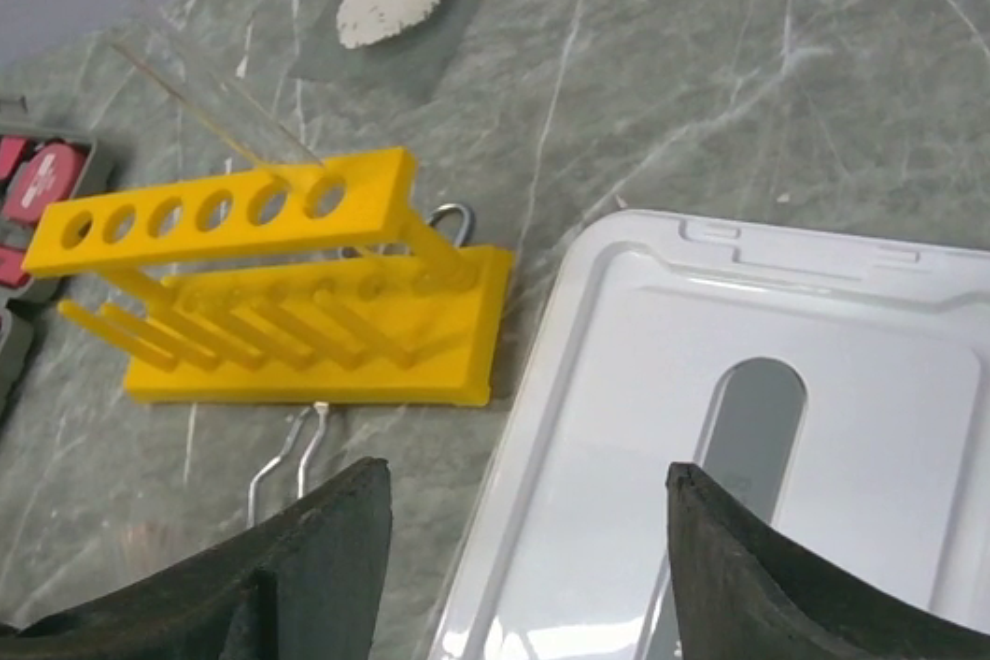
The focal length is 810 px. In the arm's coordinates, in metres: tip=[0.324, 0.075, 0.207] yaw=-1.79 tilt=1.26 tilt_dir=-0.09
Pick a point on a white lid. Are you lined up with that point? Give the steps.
White lid: at (929, 339)
Spot straight below the gripper: (741, 586)
Gap right in the image: about 0.081 m
Gap up in the image: about 0.087 m
Image right, in the arm's axes = (cos(yaw), sin(yaw)) = (cos(-1.79), sin(-1.79)) = (-0.217, -0.976)
Image up, in the arm's axes = (-sin(yaw), cos(yaw)) = (0.976, -0.217)
Move = gap right * image right + gap up * image up = 0.081 * (-0.217, -0.976) + 0.087 * (0.976, -0.217) = (0.067, -0.098) m
New position = tip + move = (0.324, 0.075) + (0.067, -0.098) = (0.391, -0.023) m
Distance to move = sqrt(0.067^2 + (-0.098)^2) = 0.119 m
Lined up (within 0.02 m)? 0.119 >= 0.02, so no
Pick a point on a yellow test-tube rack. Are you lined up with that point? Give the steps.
Yellow test-tube rack: at (368, 330)
Spot straight below the gripper: (741, 586)
Gap right in the image: about -0.152 m
Gap up in the image: about 0.118 m
Image right, in the arm's axes = (cos(yaw), sin(yaw)) = (cos(-1.79), sin(-1.79)) = (-0.217, -0.976)
Image up, in the arm's axes = (-sin(yaw), cos(yaw)) = (0.976, -0.217)
Move = gap right * image right + gap up * image up = -0.152 * (-0.217, -0.976) + 0.118 * (0.976, -0.217) = (0.148, 0.123) m
New position = tip + move = (0.324, 0.075) + (0.148, 0.123) = (0.472, 0.198) m
Distance to move = sqrt(0.148^2 + 0.123^2) = 0.192 m
Lined up (within 0.02 m)? 0.192 >= 0.02, so no
